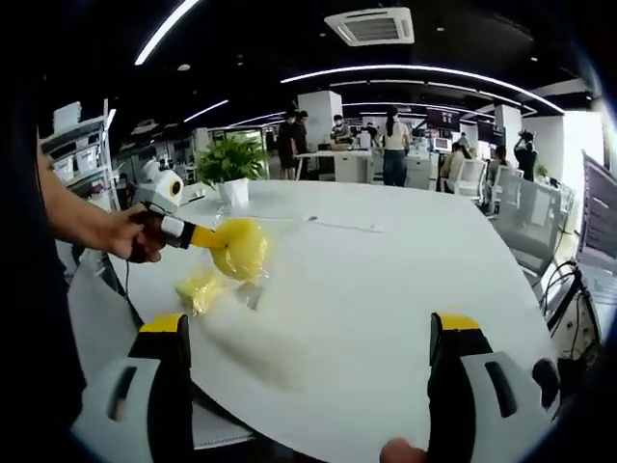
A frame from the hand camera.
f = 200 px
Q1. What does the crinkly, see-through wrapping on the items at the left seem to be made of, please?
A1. It seems to be made of clear plastic.

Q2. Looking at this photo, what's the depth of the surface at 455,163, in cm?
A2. 188.1 cm

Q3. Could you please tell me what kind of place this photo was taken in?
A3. An open-plan office

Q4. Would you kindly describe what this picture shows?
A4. A wide-angle view shows a hand at the left holding a device with a yellow end near some wrapped yellow items, with a potted plant and several people in the background.

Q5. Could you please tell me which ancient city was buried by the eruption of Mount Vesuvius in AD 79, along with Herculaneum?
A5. Pompeii

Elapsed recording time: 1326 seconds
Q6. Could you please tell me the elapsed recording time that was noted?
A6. The elapsed recording time was 1326 seconds.

